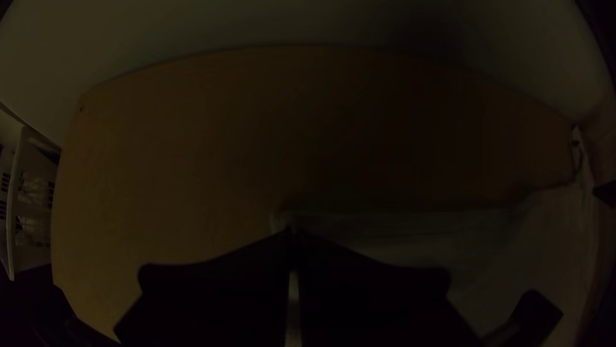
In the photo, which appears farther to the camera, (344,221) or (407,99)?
(407,99)

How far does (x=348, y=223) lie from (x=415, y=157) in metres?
0.07

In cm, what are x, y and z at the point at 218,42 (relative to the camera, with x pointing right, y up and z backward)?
(-7.0, 12.3, -17.0)

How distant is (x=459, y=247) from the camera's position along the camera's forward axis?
0.336 feet

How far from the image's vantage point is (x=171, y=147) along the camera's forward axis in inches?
5.56

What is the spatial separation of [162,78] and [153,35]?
51 millimetres

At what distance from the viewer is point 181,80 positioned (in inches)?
6.24

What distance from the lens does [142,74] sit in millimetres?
167

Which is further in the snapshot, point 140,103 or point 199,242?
point 140,103

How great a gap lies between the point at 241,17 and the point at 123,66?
0.501 ft

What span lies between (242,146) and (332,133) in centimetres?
5.7

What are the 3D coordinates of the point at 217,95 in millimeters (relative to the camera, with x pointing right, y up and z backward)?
(-57, 60, -151)

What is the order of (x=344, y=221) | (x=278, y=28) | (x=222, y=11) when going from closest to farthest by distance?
(x=344, y=221), (x=222, y=11), (x=278, y=28)

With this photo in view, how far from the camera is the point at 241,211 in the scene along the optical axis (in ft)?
0.41

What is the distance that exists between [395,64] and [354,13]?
0.06 meters

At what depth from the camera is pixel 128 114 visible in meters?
0.15

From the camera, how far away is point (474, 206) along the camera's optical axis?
0.11 meters

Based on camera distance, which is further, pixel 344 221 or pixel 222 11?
pixel 222 11

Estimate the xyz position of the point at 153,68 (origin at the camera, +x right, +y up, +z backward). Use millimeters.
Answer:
(-138, 106, -167)

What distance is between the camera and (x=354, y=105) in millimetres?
142

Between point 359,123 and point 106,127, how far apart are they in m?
0.22

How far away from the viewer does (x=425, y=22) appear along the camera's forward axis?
0.13 metres

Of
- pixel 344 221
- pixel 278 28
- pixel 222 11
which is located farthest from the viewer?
pixel 278 28
